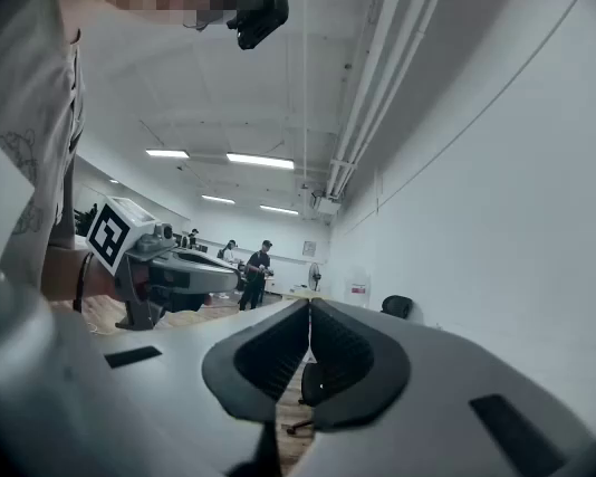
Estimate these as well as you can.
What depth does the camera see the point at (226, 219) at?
Its depth is about 234.8 in.
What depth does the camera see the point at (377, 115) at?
Its depth is about 48.6 in.
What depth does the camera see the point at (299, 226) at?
Its depth is about 225.0 in.
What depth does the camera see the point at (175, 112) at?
Its depth is about 103.1 in.
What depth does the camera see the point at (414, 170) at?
Its depth is about 47.0 in.
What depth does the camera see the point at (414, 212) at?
Its depth is about 47.0 in.
